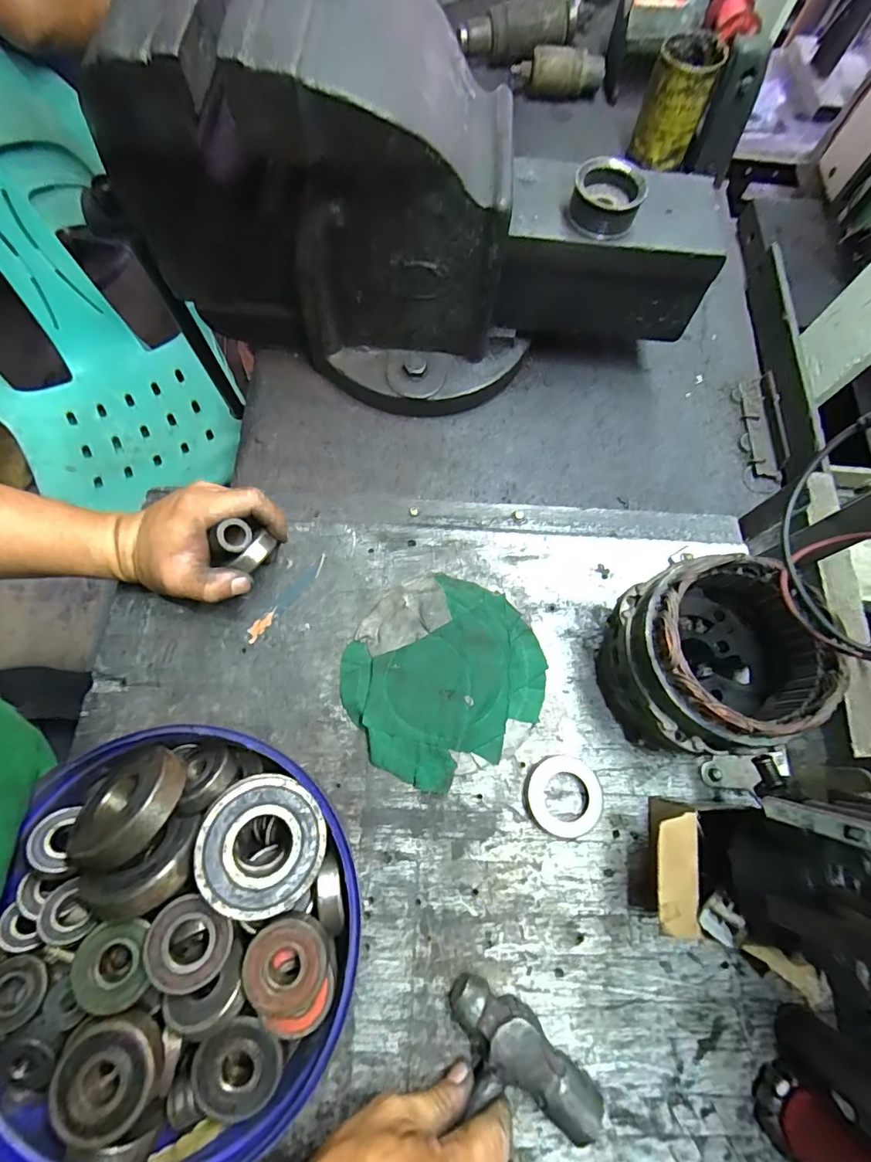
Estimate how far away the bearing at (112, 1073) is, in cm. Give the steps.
Edge pixels: (104, 1018), (103, 1149)
Physical size ~ 7.0 cm
Size in pixels = sqrt((104 - 103)**2 + (1149 - 1018)**2) = 131 px
Focal length ~ 480 px
Depth = focal length * physical size / size in pixels = 480 * 7.0 / 131 = 25.6 cm
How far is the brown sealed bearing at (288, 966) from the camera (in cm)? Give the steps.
Edge pixels: (288, 916), (288, 1015)
Physical size ~ 5.6 cm
Size in pixels = 1015 - 916 = 99 px
Depth = focal length * physical size / size in pixels = 480 * 5.6 / 99 = 27.2 cm
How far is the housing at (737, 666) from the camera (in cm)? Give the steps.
Edge pixels: (595, 666), (847, 668)
Physical size ~ 18.8 cm
Size in pixels = sqrt((847 - 595)**2 + (668 - 666)**2) = 252 px
Depth = focal length * physical size / size in pixels = 480 * 18.8 / 252 = 35.8 cm
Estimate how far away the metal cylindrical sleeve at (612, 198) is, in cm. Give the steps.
Edge pixels: (607, 156), (607, 238)
Physical size ~ 7.0 cm
Size in pixels = 238 - 156 = 82 px
Depth = focal length * physical size / size in pixels = 480 * 7.0 / 82 = 41.0 cm
